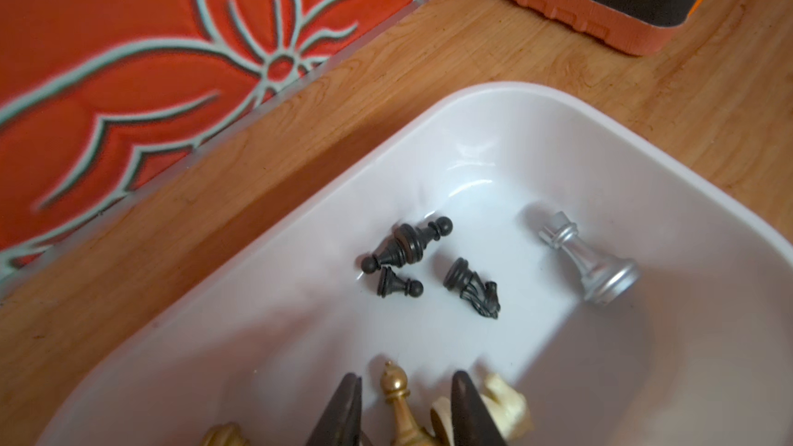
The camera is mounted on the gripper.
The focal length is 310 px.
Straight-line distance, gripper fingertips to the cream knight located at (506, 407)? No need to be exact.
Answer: 7 cm.
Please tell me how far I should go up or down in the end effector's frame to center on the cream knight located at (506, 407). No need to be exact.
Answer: Down: 5 cm.
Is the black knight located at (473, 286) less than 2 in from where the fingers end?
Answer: No.
